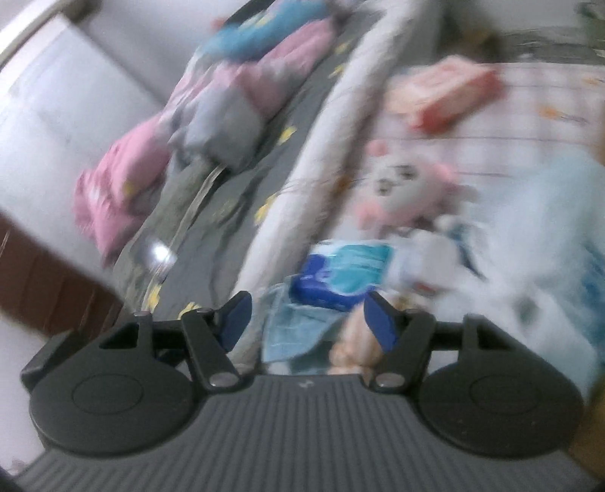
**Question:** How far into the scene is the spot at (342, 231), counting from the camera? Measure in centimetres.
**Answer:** about 42cm

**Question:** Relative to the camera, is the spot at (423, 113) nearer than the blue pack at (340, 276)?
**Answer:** no

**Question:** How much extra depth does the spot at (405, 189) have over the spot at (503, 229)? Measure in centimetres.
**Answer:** about 13cm

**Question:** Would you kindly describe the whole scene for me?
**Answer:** A tilted view shows a cluttered surface with a checked sheet, holding a pink plush toy, a blue pack, a red pack and some crumpled pale plastic. To the left is dark grey bedding with yellow markings, with pink, grey and blue fabric bundled on it. Two dark gripper fingers reach in from the bottom.

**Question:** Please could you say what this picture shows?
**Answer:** It shows a dark gripper facing a messy checked sheet strewn with a plush toy, packs and crumpled plastic, beside some grey bedding.

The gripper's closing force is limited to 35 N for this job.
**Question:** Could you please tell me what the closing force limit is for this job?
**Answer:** The closing force limit is 35 N.

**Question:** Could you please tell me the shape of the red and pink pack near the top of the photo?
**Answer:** It is roughly rectangular, like a box.

